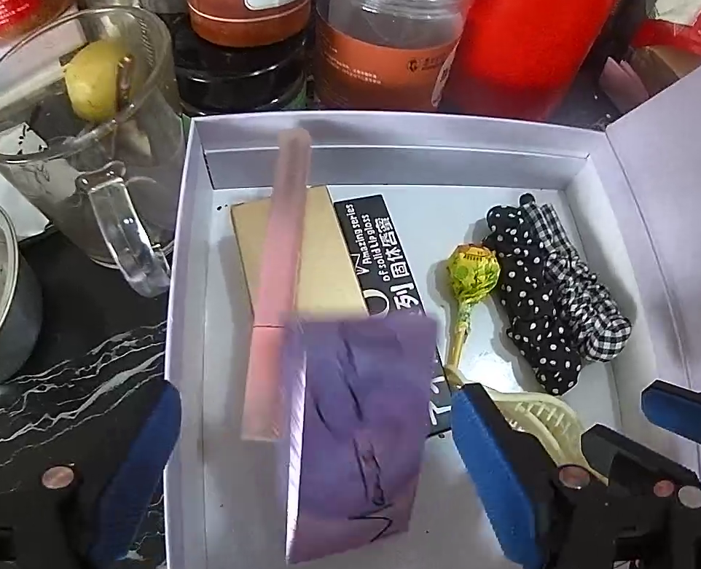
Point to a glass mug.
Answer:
[81, 139]

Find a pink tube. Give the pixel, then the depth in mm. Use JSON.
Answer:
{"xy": [280, 284], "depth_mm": 164}

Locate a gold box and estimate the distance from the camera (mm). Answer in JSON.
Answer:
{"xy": [314, 254], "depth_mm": 183}

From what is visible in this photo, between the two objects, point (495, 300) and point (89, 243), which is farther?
point (495, 300)

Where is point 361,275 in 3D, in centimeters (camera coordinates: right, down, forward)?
(0.5, -0.4, 20.2)

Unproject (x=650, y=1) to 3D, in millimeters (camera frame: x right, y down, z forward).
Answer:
(240, -212, 236)

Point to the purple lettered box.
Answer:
(355, 430)

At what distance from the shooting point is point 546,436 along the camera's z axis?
7.19 inches

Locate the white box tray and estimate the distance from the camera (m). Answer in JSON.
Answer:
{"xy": [182, 284], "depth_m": 0.166}

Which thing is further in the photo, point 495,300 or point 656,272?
point 495,300

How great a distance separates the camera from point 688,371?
16.2cm

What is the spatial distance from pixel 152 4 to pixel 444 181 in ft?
0.629

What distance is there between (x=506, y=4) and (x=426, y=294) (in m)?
0.163

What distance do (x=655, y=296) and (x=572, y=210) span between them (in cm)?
8.7

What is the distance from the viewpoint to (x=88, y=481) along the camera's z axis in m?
0.069

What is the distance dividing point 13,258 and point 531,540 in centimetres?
20.6

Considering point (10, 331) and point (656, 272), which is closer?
point (10, 331)

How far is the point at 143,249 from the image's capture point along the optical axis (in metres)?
0.136

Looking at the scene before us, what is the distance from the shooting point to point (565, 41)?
0.683ft

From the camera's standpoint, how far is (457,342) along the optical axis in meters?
0.208

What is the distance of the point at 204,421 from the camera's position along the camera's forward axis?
0.609 feet

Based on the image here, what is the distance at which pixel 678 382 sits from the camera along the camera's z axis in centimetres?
16.6
